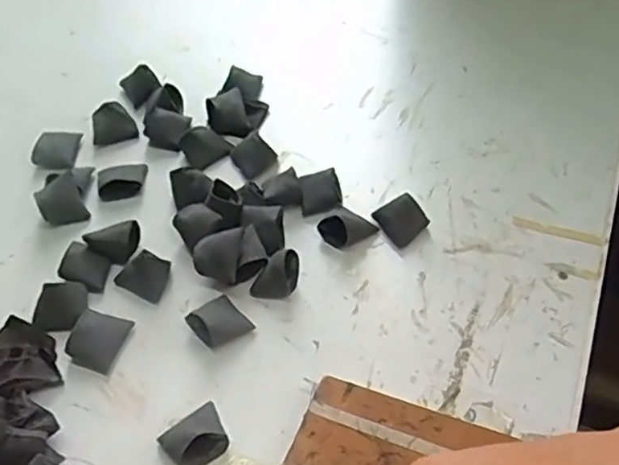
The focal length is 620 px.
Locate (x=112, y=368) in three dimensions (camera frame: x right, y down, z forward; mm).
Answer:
(-148, 105, 485)

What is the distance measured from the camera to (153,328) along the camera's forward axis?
0.504 m

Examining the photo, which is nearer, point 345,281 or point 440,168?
point 345,281

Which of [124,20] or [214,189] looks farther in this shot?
[124,20]

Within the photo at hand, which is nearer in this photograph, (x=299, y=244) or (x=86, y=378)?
(x=86, y=378)

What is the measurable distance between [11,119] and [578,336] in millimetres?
586

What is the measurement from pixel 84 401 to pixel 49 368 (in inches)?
1.60

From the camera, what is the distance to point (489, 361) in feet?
1.496

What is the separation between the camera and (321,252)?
0.533 metres

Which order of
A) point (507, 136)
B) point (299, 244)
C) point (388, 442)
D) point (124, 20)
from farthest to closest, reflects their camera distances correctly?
point (124, 20)
point (507, 136)
point (299, 244)
point (388, 442)

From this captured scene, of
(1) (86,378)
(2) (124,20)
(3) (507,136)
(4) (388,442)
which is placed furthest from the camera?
(2) (124,20)

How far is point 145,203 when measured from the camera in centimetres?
58.8

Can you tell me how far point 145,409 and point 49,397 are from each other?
0.075 metres

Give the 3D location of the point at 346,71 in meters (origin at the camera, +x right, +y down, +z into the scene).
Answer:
(0.042, -0.170, 0.681)

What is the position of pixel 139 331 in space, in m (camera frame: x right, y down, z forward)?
(-0.132, 0.079, 0.503)

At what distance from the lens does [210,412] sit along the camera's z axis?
0.448 meters

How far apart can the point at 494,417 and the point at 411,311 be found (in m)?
0.106

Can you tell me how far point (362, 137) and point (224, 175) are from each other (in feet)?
0.454

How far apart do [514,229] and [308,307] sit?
0.193 meters

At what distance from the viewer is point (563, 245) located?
51.5cm

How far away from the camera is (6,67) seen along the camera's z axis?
2.434 feet

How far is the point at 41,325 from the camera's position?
0.509 meters

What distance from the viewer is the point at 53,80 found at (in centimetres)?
71.8
